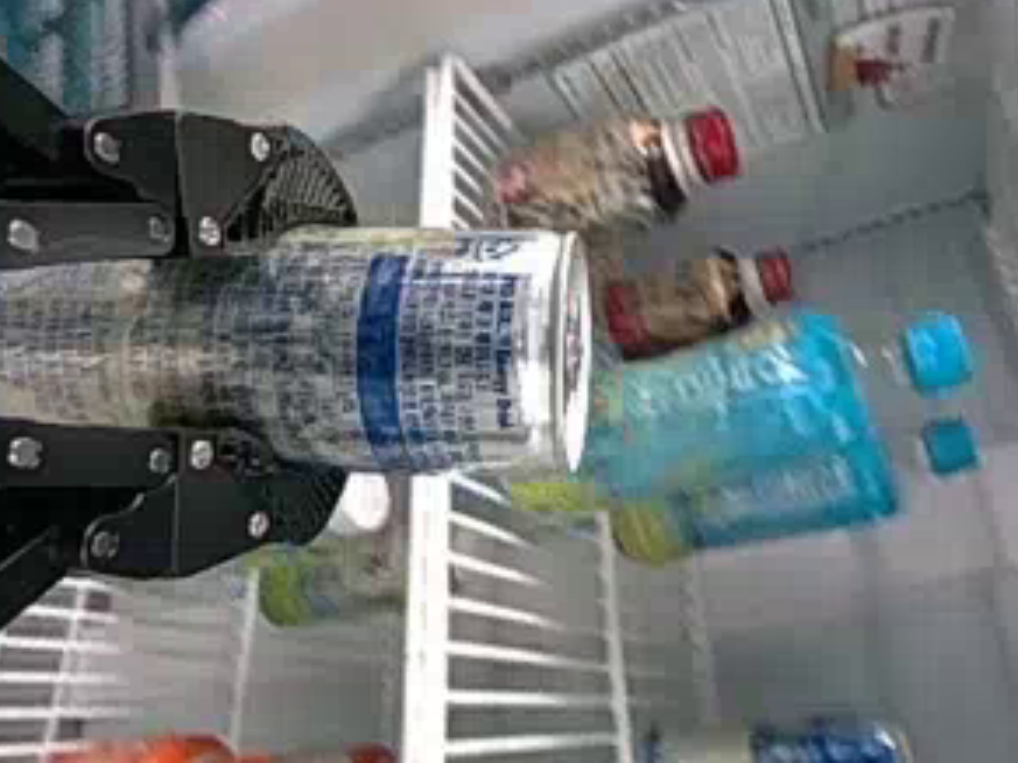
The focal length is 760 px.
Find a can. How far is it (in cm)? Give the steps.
Location: (376, 344)
Edges: (274, 246), (274, 449)
Apparent size = 449 - 246 = 203 px
True size ≈ 4.2 cm
Depth = focal length × true size / apparent size = 760 × 4.2 / 203 = 15.7 cm
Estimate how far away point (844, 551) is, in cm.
54.3
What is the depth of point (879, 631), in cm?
51.8
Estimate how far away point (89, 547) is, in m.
0.122
